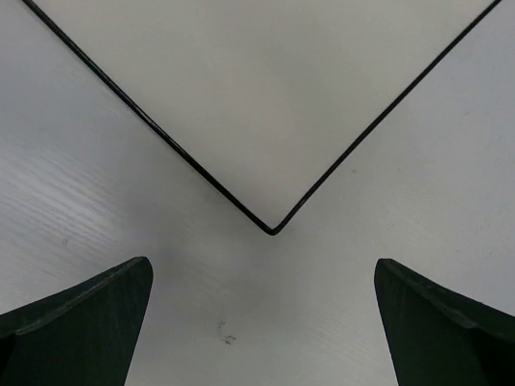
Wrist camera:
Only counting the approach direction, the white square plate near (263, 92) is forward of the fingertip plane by 101 millimeters.
